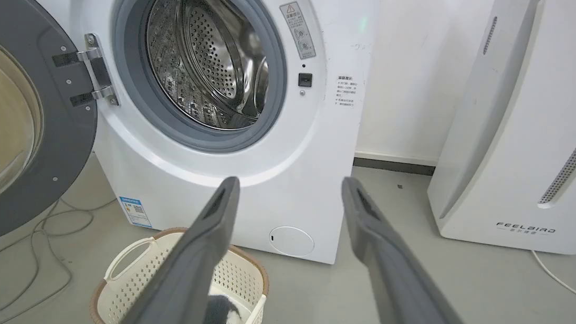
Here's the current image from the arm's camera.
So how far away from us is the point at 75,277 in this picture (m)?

It's roughly 0.651m from the lens.

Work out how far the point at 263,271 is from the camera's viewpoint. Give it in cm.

The camera is 49.2cm from the point at 263,271.

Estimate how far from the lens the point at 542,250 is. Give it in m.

0.683m from the camera.

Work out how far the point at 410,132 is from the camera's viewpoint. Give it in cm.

That's 94.6cm.

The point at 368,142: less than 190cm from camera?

Yes.

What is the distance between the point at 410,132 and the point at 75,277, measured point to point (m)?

Straight line: 1.130m.

